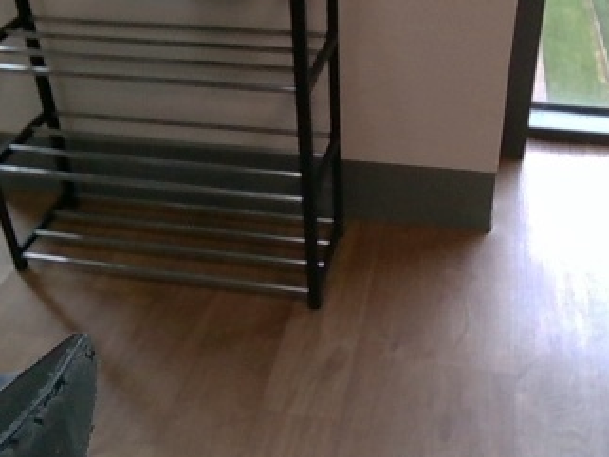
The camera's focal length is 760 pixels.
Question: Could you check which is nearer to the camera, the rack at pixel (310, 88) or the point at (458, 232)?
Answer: the rack at pixel (310, 88)

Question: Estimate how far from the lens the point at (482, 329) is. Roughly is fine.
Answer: roughly 1088 mm

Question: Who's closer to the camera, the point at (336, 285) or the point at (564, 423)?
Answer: the point at (564, 423)

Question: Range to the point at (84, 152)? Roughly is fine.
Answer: roughly 1291 mm

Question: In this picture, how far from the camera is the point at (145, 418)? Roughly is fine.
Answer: roughly 991 mm

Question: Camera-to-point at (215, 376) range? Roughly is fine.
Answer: roughly 1045 mm

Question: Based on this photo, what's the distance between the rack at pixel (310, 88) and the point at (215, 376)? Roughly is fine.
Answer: roughly 409 mm

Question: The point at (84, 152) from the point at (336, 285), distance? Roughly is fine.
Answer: roughly 486 mm

